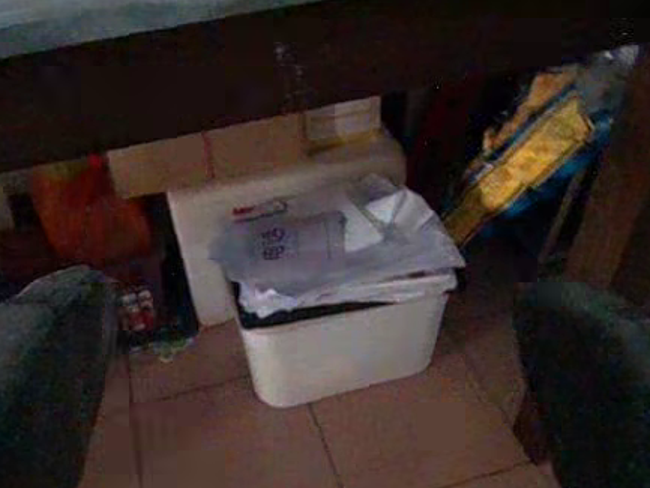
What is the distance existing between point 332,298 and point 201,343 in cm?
36.2

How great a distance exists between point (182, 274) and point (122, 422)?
0.880 feet

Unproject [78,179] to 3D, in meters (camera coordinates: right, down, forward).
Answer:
(-0.385, -0.101, 0.926)

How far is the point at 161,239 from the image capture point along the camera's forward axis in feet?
3.285

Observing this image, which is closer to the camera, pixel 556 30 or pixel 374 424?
pixel 556 30

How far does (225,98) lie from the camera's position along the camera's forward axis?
364mm

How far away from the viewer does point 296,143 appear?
0.960 meters

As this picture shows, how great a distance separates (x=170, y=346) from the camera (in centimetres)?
106.1

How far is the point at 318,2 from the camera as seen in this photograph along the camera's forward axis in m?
0.331

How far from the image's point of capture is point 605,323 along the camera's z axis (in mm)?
83

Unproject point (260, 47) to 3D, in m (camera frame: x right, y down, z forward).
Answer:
(-0.036, -0.110, 0.344)

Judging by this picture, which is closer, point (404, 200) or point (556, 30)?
point (556, 30)

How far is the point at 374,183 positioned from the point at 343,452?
41.3 cm

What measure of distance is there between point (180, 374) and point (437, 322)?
17.24 inches

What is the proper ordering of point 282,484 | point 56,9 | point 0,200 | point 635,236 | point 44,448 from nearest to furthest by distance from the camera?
point 44,448, point 56,9, point 635,236, point 282,484, point 0,200

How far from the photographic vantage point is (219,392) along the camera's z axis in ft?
3.236

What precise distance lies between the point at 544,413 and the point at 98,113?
1.020 feet

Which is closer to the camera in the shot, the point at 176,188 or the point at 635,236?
the point at 635,236

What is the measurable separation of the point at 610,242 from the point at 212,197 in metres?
0.552

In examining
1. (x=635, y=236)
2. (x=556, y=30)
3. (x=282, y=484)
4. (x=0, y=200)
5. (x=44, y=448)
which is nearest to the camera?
(x=44, y=448)

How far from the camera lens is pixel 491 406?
3.141 ft

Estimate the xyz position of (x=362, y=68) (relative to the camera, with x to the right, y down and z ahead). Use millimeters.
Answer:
(23, -106, 379)

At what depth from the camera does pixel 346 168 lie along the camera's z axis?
3.222 feet
